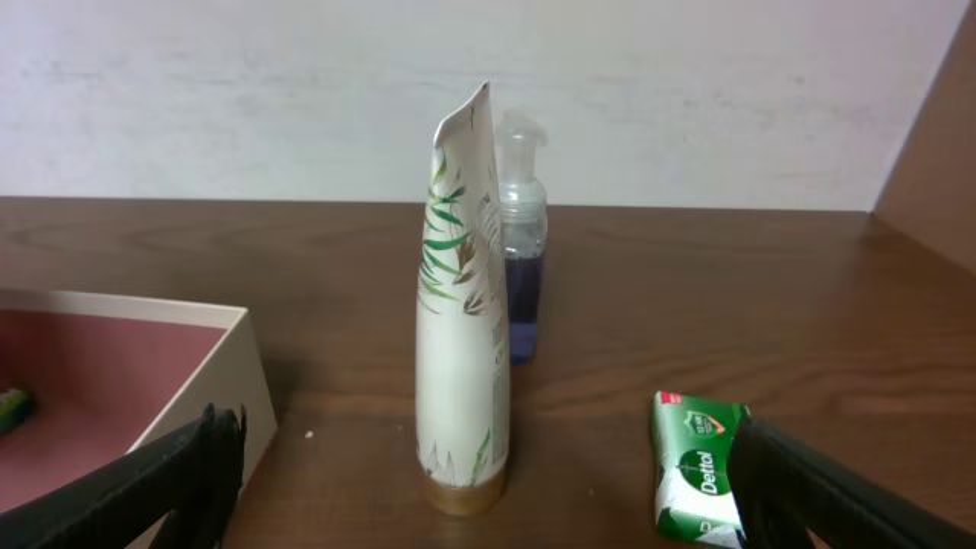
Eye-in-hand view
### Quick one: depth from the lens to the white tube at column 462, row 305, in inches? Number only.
7.8

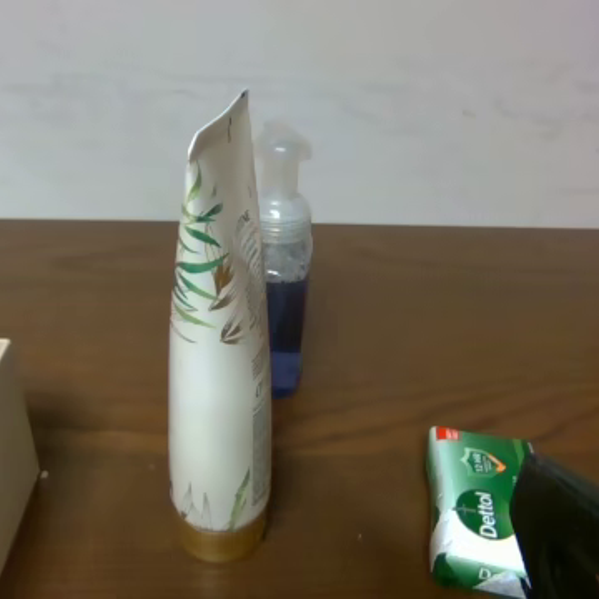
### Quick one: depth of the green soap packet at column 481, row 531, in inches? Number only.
9.9

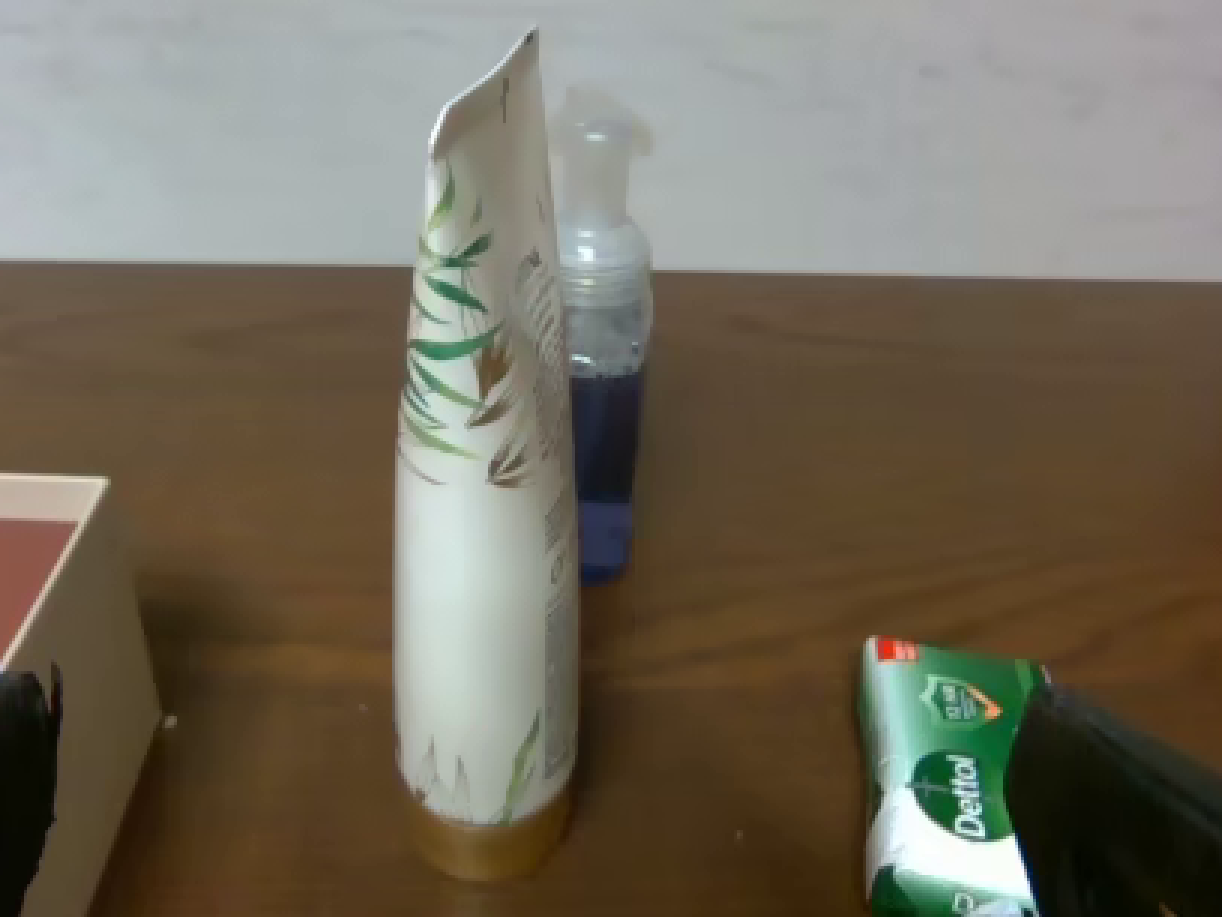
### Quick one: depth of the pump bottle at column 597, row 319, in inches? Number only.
12.6

